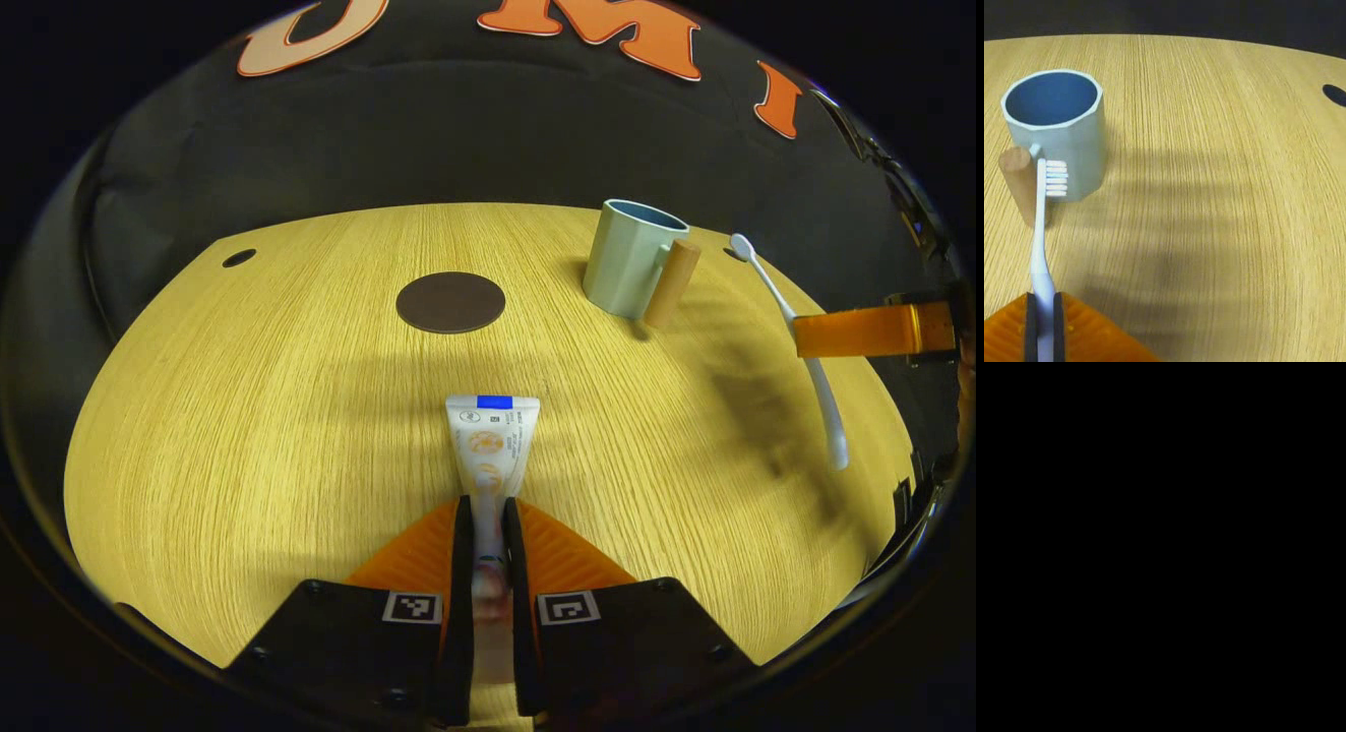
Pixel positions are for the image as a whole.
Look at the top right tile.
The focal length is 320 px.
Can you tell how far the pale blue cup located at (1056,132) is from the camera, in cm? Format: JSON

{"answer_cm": 19.4}

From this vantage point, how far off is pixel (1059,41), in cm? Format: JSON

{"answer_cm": 44.6}

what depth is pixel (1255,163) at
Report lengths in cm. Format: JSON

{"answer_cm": 31.3}

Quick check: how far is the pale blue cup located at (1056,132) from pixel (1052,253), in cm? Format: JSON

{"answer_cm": 10.9}

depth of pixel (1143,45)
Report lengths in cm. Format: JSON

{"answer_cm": 44.9}

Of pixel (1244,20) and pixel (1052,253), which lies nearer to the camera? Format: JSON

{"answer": "pixel (1052,253)"}

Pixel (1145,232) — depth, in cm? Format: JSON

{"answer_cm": 25.1}

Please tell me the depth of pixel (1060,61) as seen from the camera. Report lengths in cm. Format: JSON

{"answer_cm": 40.6}

